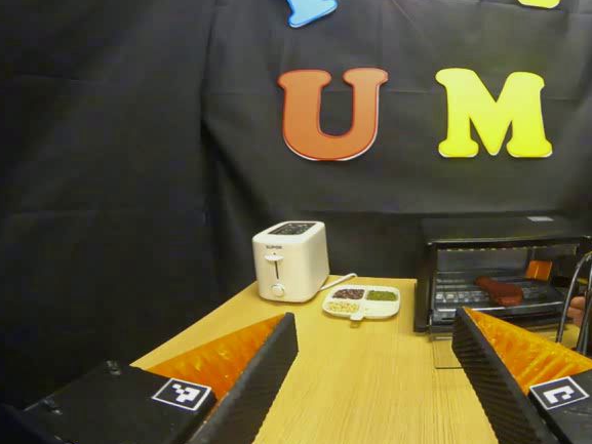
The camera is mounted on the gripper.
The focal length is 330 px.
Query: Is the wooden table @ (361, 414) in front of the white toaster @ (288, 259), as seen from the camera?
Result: yes
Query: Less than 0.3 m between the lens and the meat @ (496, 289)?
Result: no
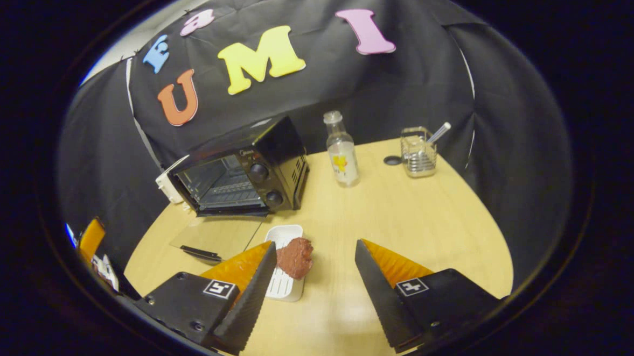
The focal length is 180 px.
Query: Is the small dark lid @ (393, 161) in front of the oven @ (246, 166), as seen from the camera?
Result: no
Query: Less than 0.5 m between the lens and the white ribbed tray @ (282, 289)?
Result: yes
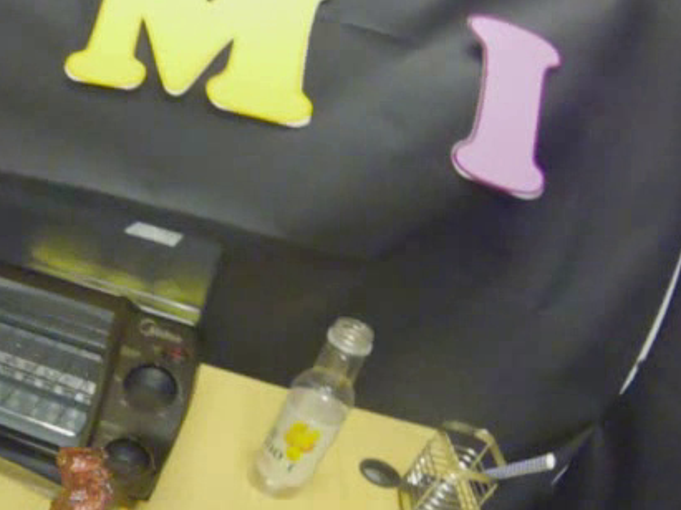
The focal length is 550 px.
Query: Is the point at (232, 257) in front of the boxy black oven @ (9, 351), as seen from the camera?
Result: no
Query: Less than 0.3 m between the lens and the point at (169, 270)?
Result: no
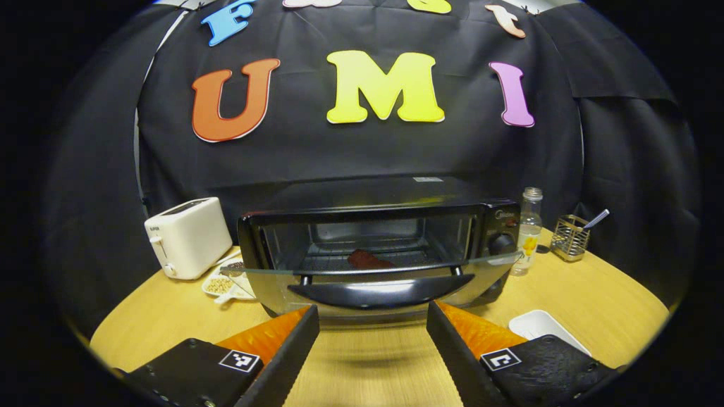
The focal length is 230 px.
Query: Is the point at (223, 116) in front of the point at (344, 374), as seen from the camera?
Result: no
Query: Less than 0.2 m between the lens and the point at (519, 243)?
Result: no
